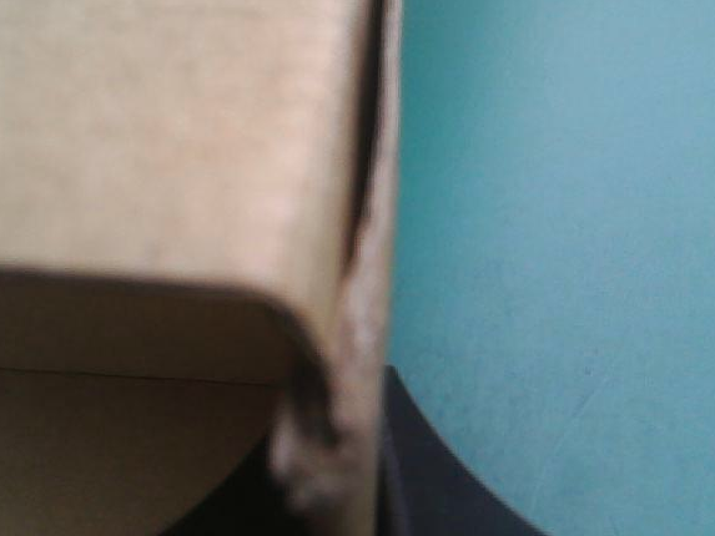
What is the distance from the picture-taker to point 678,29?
329 millimetres

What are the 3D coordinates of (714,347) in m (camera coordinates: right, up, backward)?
(0.130, -0.029, -0.231)

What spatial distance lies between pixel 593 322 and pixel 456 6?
0.218 meters

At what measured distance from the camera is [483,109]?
0.316m

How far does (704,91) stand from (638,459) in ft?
0.616

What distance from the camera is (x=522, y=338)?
0.244 metres

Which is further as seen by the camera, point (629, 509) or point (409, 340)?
point (409, 340)

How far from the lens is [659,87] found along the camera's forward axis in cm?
30.7

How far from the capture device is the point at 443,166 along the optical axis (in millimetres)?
299

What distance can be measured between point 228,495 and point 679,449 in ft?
0.617

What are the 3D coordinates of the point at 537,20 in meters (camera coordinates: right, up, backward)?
(0.101, 0.140, -0.349)

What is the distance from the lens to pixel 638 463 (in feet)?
0.697

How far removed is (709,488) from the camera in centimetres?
20.5

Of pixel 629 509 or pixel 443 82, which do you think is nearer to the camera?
pixel 629 509

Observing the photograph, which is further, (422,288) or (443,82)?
(443,82)

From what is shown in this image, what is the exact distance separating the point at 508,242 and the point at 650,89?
11.7cm

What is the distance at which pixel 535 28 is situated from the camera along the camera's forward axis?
13.60 inches
